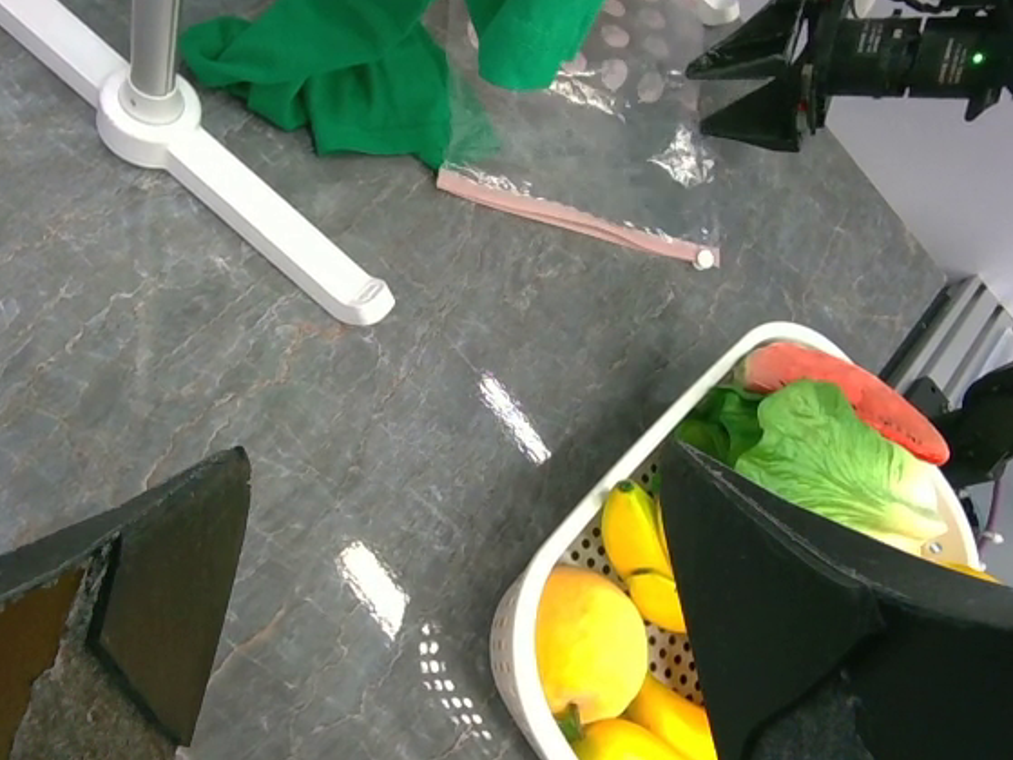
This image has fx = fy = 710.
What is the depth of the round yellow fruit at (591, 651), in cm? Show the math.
Real span ≈ 7.6 cm
Edges: (591, 572), (591, 721)
Span in the image = 721 - 572 = 149 px
Depth = focal length * real span / span in the image = 710 * 7.6 / 149 = 36.2 cm
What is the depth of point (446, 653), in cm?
40.5
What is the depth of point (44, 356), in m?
0.37
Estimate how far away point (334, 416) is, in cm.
42.8
